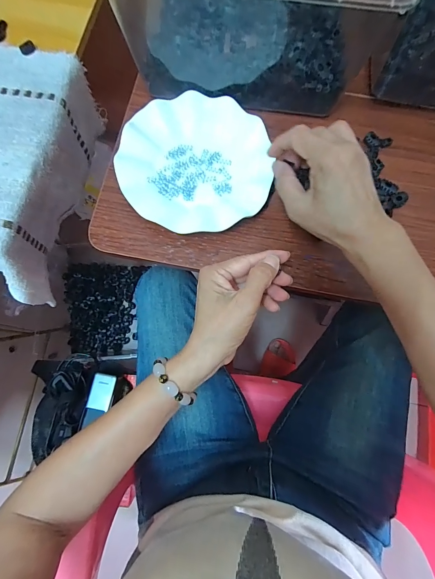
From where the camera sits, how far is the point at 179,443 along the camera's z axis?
0.407 m

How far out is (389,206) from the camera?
355 mm

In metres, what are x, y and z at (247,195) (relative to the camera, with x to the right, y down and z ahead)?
(0.037, -0.113, 0.352)

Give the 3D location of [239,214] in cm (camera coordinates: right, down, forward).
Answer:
(2.6, -8.9, 34.7)

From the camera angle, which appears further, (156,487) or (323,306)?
(323,306)

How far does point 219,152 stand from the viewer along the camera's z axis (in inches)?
14.60

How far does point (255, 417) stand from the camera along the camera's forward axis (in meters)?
0.498

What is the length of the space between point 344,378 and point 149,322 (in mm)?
312

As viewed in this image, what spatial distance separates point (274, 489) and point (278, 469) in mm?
40

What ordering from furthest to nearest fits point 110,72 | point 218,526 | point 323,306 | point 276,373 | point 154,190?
point 323,306
point 276,373
point 110,72
point 154,190
point 218,526

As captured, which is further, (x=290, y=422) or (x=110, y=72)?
(x=110, y=72)

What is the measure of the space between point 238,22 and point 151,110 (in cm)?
19.0

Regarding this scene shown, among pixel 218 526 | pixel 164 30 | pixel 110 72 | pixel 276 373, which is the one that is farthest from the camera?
pixel 276 373

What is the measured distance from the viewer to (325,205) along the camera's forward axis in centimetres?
25.8

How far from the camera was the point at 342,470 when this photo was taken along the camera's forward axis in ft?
1.293

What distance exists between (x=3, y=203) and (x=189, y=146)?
0.834 feet

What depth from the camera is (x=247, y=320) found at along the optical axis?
259mm

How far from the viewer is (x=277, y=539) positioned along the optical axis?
0.244m

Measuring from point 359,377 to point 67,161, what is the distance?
56.7 cm

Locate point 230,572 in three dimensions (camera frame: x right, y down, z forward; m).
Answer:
(0.010, 0.212, 0.219)

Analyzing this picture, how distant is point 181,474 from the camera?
1.293 ft

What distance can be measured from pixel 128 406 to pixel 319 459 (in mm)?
295

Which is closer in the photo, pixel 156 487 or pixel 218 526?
pixel 218 526
